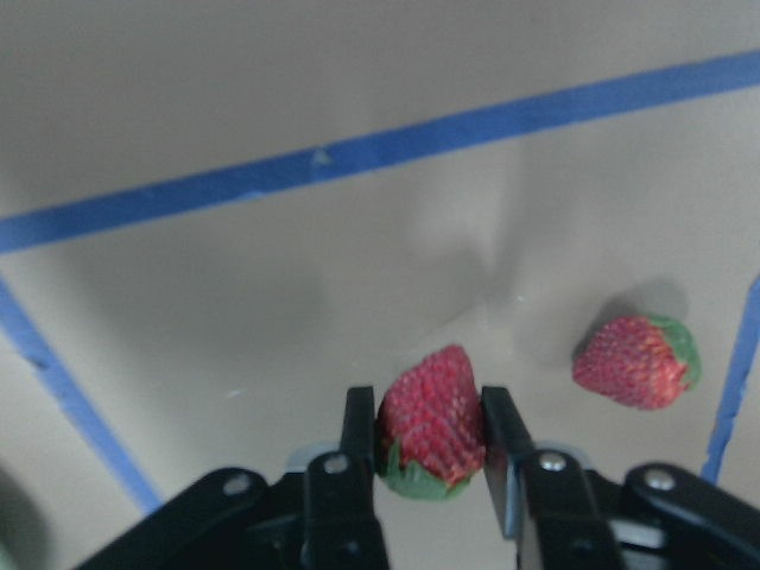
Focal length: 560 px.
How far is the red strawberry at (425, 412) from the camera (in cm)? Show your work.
Physical size ≈ 3.5 cm
Edge pixels: (419, 363), (437, 498)
Size in pixels = √((437 - 419)² + (498 - 363)²) = 136 px
Distance from the camera = focal length · physical size / size in pixels = 560 · 3.5 / 136 = 14.4 cm
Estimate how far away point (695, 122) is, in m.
0.154
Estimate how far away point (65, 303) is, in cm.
16.0
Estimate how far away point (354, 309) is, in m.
0.174
